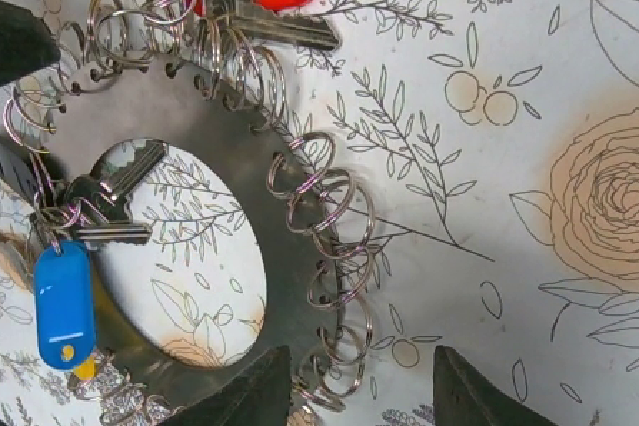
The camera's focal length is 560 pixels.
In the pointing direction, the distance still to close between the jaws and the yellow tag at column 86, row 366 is 3.5 centimeters.
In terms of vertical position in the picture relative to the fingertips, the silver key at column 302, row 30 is further up.
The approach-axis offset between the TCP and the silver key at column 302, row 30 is 6.8 centimeters.
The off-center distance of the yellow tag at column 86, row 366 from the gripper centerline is 10.8 centimeters left.
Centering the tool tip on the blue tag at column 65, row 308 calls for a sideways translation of 11.1 centimeters left.
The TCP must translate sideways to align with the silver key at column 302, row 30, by 1.6 centimeters left.
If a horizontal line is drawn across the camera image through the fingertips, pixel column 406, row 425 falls below it.
